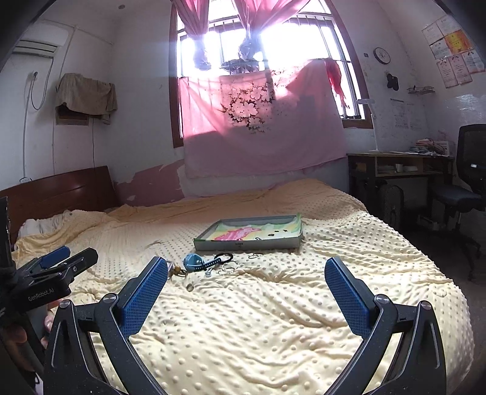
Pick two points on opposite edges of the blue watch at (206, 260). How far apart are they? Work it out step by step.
Real size ≈ 14.4 cm
Edges: (183, 264), (233, 257)
Size in the image = √((233 − 183)² + (264 − 257)²) = 50 px
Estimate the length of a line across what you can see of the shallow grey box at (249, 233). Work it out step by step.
Real size ≈ 37.6 cm
Edges: (194, 238), (301, 230)
Size in the image = √((301 − 194)² + (238 − 230)²) = 107 px
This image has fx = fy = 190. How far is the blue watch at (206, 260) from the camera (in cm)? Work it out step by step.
Depth = focal length × real size ÷ size in the image = 190 × 14.4 ÷ 50 = 54.7 cm
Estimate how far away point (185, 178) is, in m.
1.579
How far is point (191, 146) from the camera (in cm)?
148.9
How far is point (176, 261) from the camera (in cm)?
53.8
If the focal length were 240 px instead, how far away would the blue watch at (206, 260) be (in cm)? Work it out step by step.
Depth = focal length × real size ÷ size in the image = 240 × 14.4 ÷ 50 = 69.1 cm
